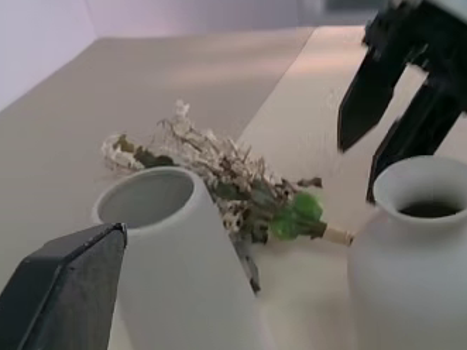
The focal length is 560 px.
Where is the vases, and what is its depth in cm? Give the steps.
Location: (175, 299)
Opposite edges: (122, 319), (248, 278)
Size in the image = √((248 − 122)² + (319 − 278)²) = 133 px
Actual size ≈ 6.6 cm
Distance from the camera = focal length × actual size / size in the image = 560 × 6.6 / 133 = 27.8 cm
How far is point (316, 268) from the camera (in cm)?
39.7
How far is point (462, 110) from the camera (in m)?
0.315
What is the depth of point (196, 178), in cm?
25.7
